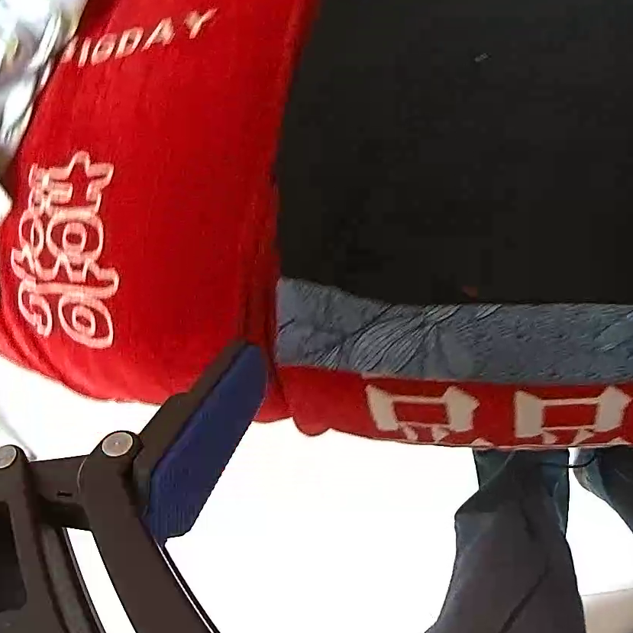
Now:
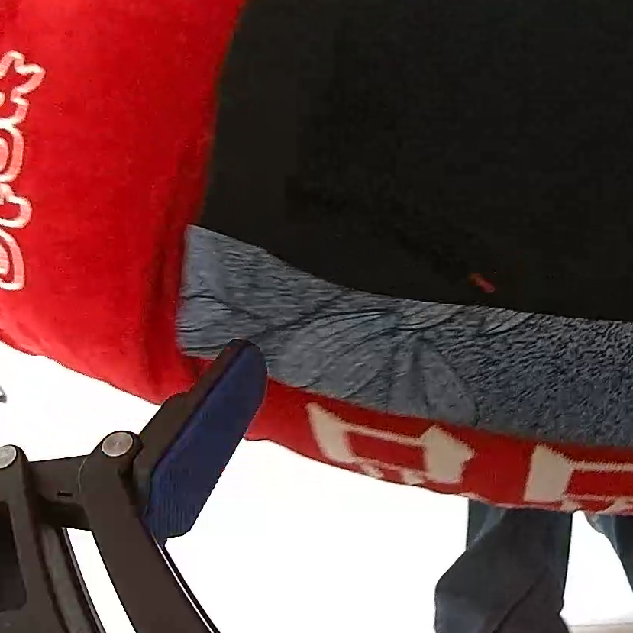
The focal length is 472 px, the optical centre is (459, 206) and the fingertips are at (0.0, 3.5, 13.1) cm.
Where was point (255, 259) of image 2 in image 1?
[329, 292]
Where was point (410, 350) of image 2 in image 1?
[433, 335]
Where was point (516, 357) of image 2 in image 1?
[494, 331]
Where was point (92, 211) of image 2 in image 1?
[179, 275]
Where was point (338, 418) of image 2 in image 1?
[387, 393]
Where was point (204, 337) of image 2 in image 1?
[295, 352]
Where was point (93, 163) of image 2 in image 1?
[174, 237]
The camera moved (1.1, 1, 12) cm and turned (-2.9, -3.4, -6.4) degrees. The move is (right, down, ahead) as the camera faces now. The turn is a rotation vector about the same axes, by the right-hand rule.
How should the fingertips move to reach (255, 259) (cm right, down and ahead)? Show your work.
Same point in image 1: (329, 292)
Lens distortion: too large to triangulate
Depth by eye ~ 17.8 cm
Right of the camera ~ -8.3 cm
Down from the camera ~ 2.2 cm
From the fingertips = (right, down, depth) - fingertips = (-8.3, 2.2, 17.8) - (0.0, 3.5, 13.1) = (-8.3, -1.3, 4.7) cm
Between the fingers? no
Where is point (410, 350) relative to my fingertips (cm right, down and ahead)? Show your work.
Same point in image 1: (433, 335)
Lens distortion: small
Corrected for the turn = (433, 335) rotated by (2.9, 3.4, 6.4) degrees = (448, 307)
Disparity in y = 307 - 350 = -43 px
Pixels from centre = 307 - 206 = 101 px
Depth = (focal length * move down - pixels from centre * move ahead) / disparity = (472 * 1 - 101 * 12) / (-43) = (472 - 1212) / (-43) = -740 / (-43) = 17.2 cm
Right of the camera ~ -1.9 cm
Down from the camera ~ 5.4 cm
From the fingertips = (right, down, depth) - fingertips = (-1.9, 5.4, 17.2) - (0.0, 3.5, 13.1) = (-1.9, 1.9, 4.1) cm
Between the fingers? no
